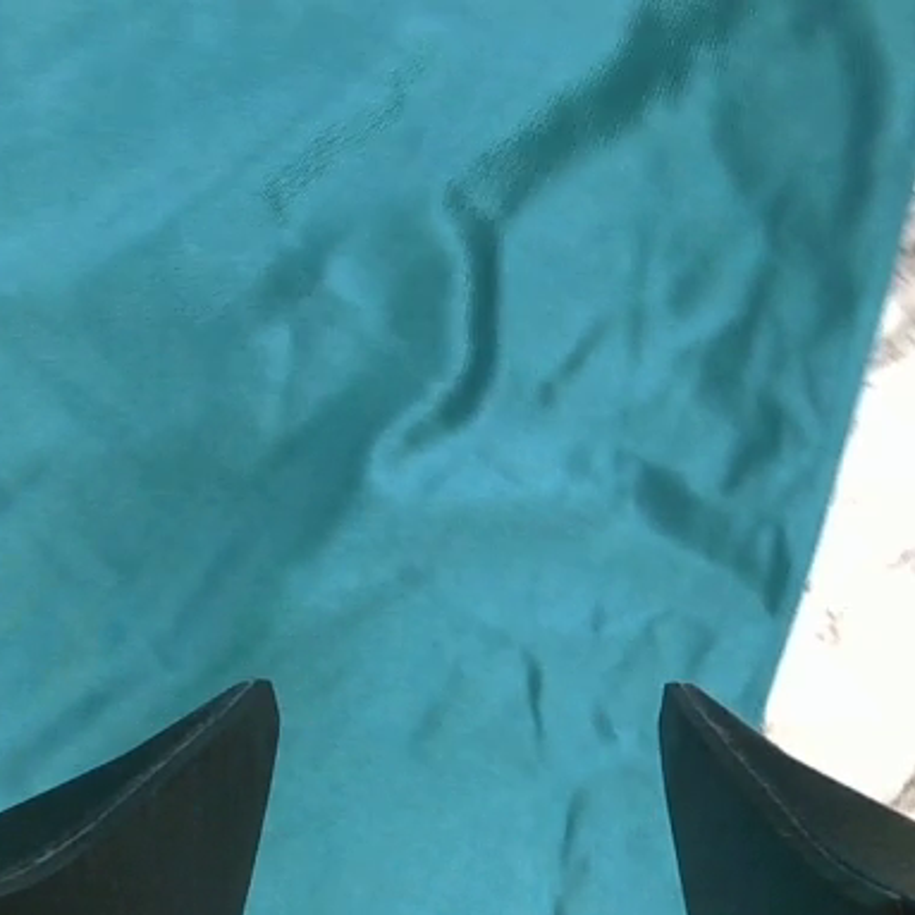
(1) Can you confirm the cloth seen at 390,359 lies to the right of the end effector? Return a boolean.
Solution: false
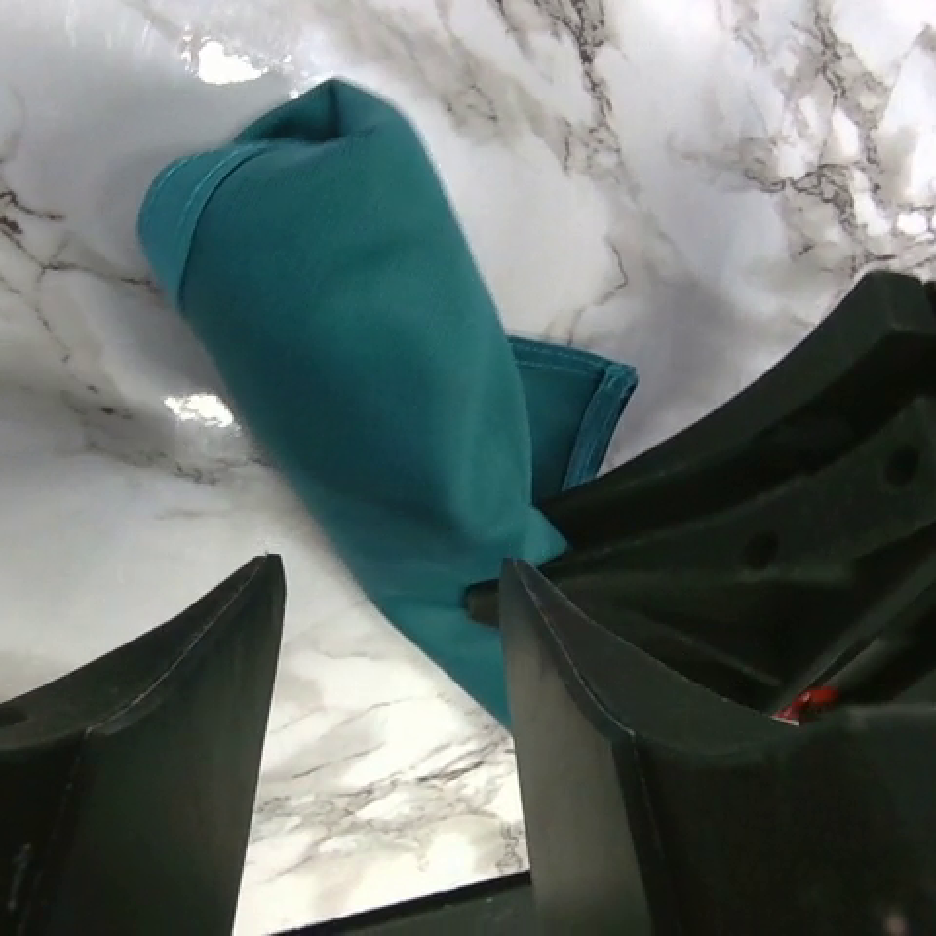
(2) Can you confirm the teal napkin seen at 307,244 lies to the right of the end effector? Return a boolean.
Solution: false
